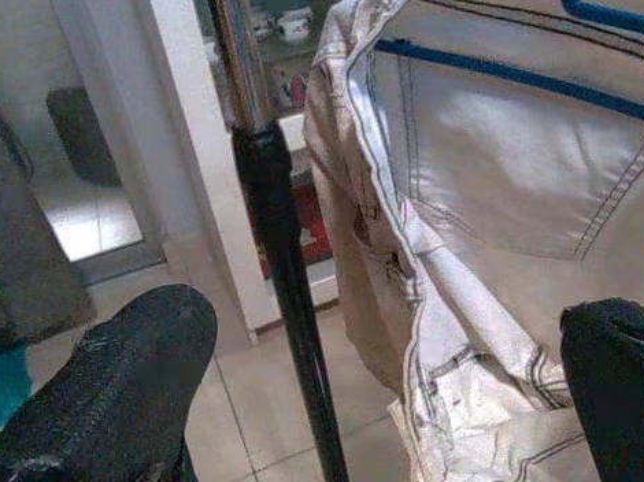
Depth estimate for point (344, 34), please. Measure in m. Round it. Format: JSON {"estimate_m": 0.30}
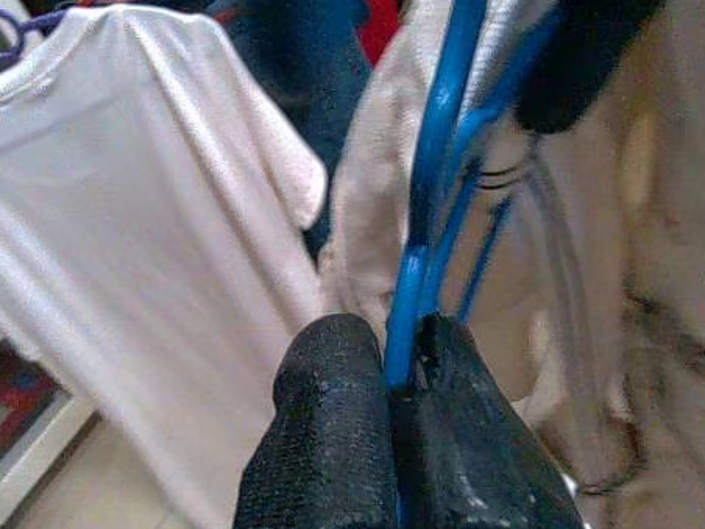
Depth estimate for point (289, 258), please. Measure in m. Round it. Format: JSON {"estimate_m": 0.67}
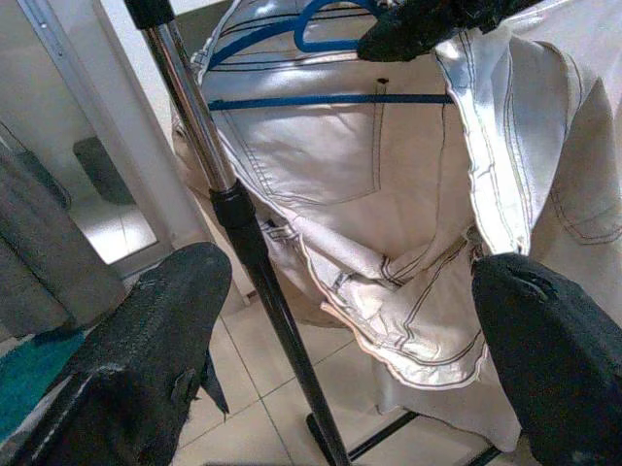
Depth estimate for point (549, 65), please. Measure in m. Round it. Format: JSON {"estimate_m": 0.26}
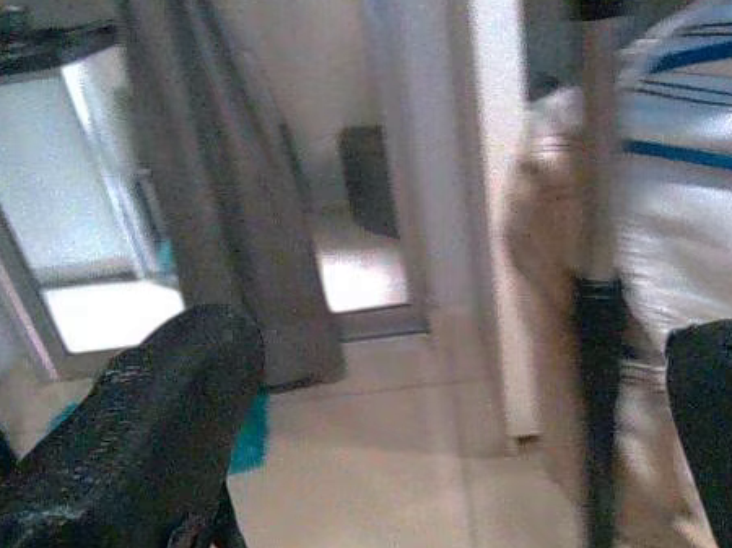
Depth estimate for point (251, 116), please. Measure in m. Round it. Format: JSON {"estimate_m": 1.13}
